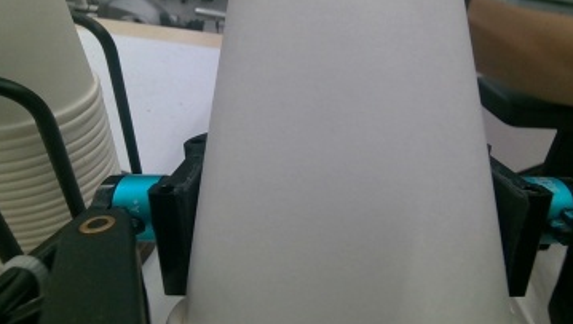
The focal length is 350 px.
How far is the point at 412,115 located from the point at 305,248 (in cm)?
3.3

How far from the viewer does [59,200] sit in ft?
0.54

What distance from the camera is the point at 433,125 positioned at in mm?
67

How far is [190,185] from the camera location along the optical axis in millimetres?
78

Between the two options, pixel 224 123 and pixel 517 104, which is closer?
pixel 224 123

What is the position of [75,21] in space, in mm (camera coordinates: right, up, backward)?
(-108, 72, -179)

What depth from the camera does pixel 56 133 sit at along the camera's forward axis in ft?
0.46

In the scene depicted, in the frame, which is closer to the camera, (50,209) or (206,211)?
(206,211)

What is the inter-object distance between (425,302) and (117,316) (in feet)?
0.16

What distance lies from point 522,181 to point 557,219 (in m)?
0.01

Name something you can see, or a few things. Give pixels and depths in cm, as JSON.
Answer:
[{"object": "cup", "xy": [347, 158], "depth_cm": 6.5}]

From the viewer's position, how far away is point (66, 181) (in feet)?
0.50

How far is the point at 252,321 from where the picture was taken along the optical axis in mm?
63

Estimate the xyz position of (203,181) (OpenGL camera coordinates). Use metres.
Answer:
(-0.017, -0.004, -0.073)

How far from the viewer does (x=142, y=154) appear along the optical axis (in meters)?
0.31

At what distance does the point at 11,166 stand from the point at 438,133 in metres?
0.16

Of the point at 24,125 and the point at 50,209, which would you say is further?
the point at 50,209

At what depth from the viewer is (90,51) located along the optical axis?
0.45 meters
